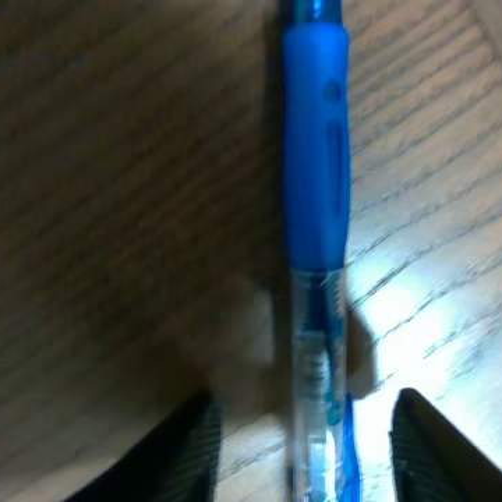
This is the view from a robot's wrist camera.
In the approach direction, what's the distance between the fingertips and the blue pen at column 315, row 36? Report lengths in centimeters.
about 0.9cm
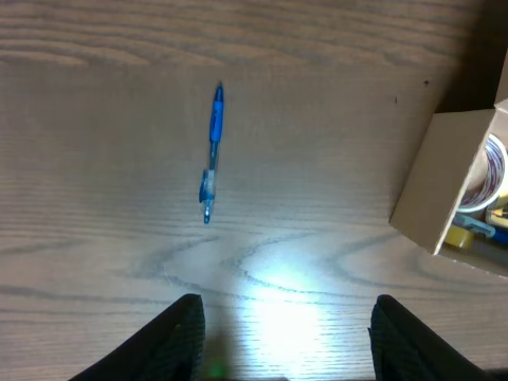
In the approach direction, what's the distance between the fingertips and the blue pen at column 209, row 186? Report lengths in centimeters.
about 26.0cm
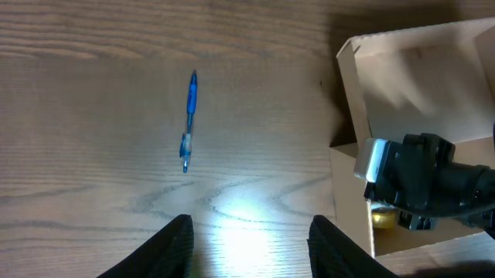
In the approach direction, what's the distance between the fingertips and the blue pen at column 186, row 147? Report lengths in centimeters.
about 25.5cm
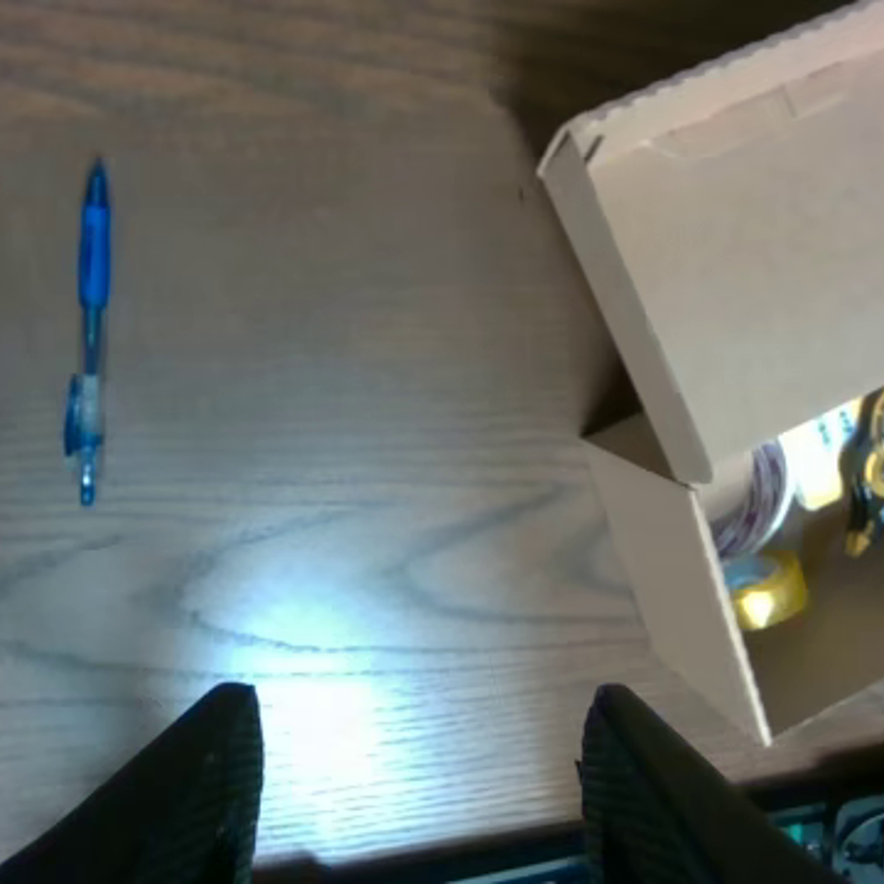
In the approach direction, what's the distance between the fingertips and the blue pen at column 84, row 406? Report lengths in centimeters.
about 24.5cm
